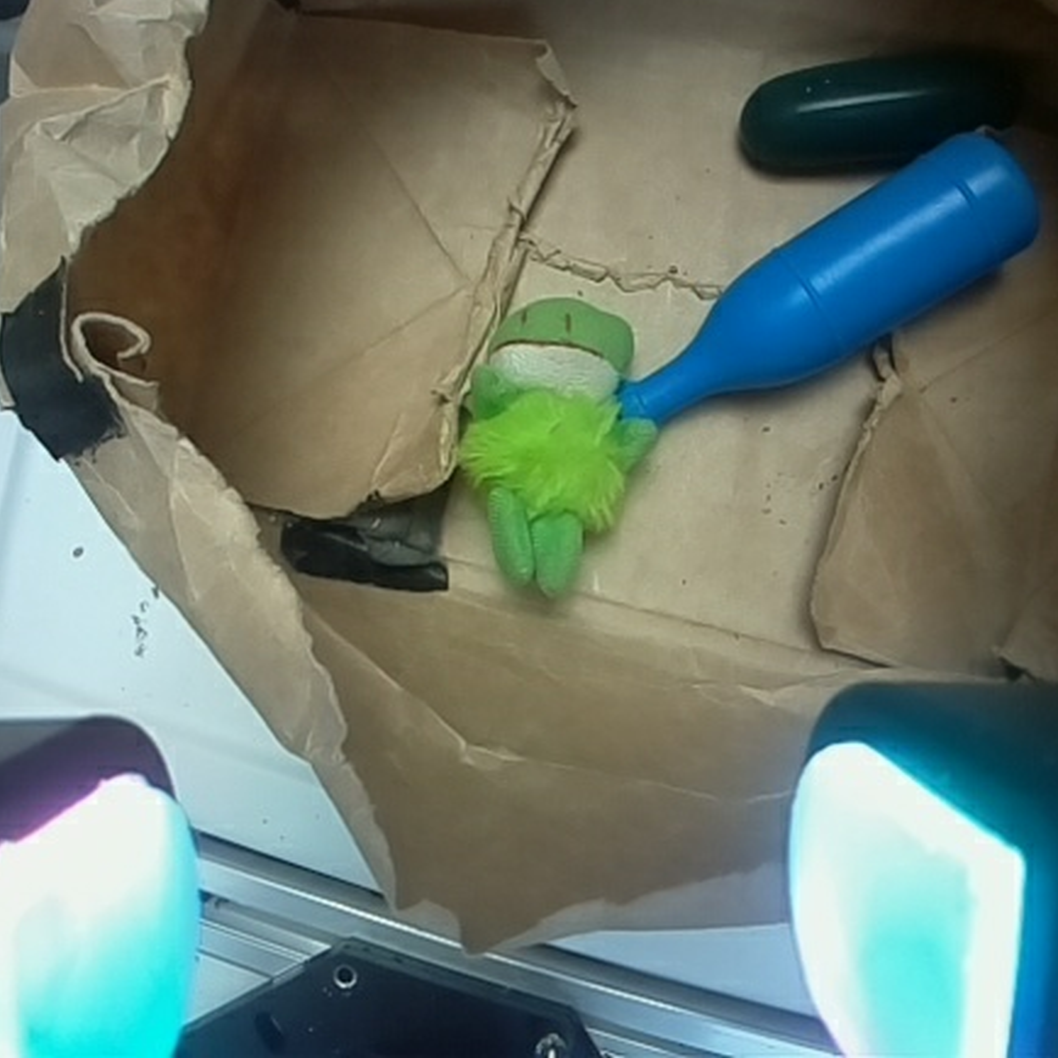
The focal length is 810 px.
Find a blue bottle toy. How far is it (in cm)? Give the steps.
Location: (922, 235)
Edge pixels: (633, 418), (1020, 173)
Size in the image = √((1020 - 633)² + (418 - 173)²) = 458 px
Physical size ≈ 10.7 cm
Distance = focal length · physical size / size in the image = 810 · 10.7 / 458 = 18.9 cm
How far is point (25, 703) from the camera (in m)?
0.26
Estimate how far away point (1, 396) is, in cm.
13.7
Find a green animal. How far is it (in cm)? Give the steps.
Location: (549, 449)
Edge pixels: (493, 550), (610, 315)
Size in the image = √((610 - 493)² + (550 - 315)²) = 263 px
Physical size ≈ 6.8 cm
Distance = focal length · physical size / size in the image = 810 · 6.8 / 263 = 20.9 cm
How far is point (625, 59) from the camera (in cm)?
23.4
